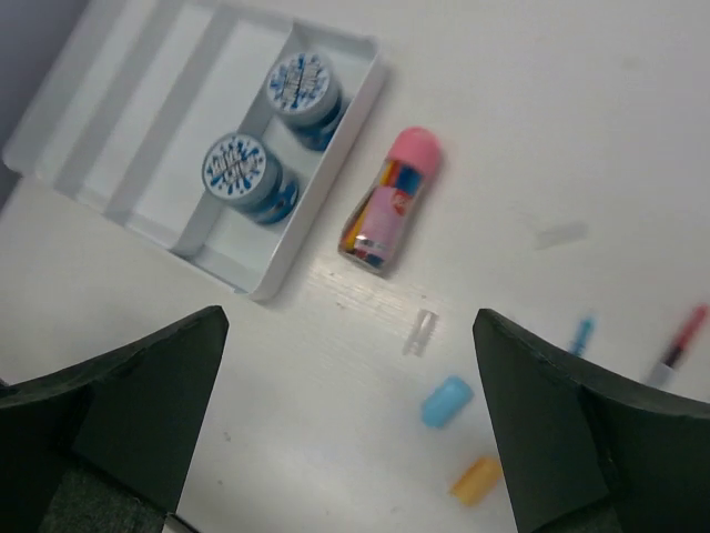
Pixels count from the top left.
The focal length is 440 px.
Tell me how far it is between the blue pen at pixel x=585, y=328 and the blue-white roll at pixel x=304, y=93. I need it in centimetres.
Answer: 30.5 cm
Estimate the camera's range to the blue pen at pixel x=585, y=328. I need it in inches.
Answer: 13.9 in
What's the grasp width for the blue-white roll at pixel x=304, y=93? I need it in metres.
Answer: 0.075 m
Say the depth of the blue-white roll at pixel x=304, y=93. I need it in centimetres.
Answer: 37.2 cm
